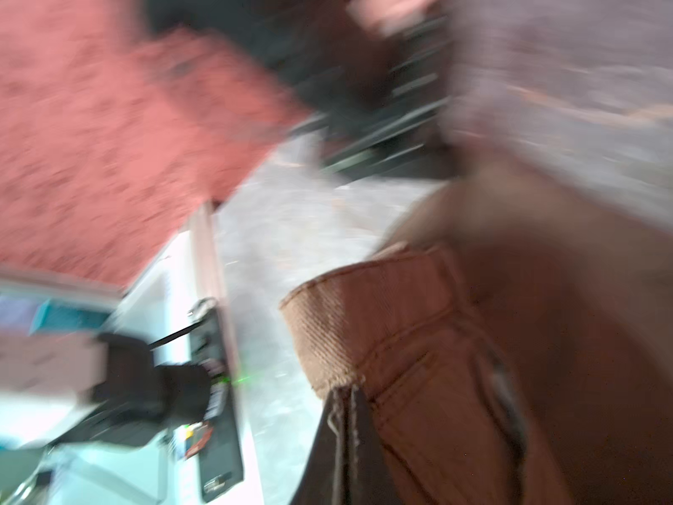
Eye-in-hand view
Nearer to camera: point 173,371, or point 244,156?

Point 173,371.

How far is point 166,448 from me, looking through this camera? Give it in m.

0.386 metres.

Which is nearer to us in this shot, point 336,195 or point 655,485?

Point 655,485.

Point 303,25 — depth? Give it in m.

0.120 metres.

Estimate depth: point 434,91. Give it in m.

0.132 metres.

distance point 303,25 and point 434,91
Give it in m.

0.065 metres.

